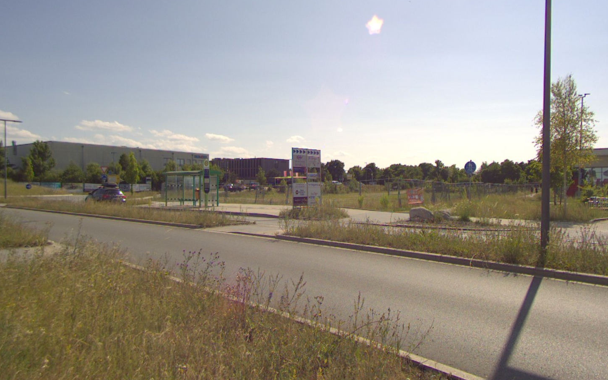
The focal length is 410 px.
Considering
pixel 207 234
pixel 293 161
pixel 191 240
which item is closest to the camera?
pixel 191 240

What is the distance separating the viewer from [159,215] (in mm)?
16903

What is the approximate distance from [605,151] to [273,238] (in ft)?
184

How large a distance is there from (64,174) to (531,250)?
8712 centimetres

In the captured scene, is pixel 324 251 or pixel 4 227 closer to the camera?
pixel 324 251

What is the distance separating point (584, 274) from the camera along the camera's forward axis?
658cm

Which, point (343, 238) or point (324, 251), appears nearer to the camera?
point (324, 251)

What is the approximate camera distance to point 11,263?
6.64 metres

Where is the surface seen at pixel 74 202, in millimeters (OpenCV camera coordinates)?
(-13735, 692, 24621)

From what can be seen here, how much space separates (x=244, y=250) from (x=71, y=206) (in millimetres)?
18527

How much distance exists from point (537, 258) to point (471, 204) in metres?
13.6

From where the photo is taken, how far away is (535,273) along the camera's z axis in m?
6.92

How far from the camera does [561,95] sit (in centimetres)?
2034

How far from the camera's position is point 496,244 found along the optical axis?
7958mm

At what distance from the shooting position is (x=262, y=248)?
9592mm

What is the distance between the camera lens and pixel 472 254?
26.5ft

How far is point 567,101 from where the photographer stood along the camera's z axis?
20640 millimetres

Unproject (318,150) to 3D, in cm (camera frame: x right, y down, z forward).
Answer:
(79, -209, 2285)

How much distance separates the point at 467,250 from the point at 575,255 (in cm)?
179

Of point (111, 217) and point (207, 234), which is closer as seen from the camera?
point (207, 234)

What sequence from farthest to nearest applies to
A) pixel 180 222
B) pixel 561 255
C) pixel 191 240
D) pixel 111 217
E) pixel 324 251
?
pixel 111 217, pixel 180 222, pixel 191 240, pixel 324 251, pixel 561 255

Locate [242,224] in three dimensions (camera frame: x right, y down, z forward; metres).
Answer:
(-2.17, 1.17, 14.56)

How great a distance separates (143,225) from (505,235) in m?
11.8
